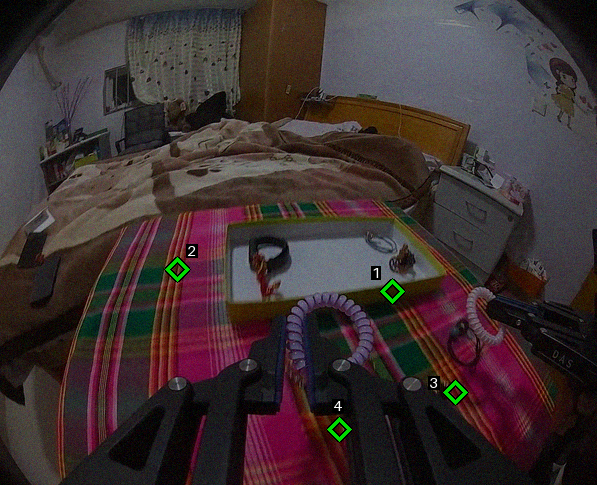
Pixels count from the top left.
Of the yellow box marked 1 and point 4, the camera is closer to point 4.
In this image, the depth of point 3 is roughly 16.4cm.
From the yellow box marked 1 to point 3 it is 14.3cm.
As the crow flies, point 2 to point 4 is 26.8cm.
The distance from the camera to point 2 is 28.1cm.
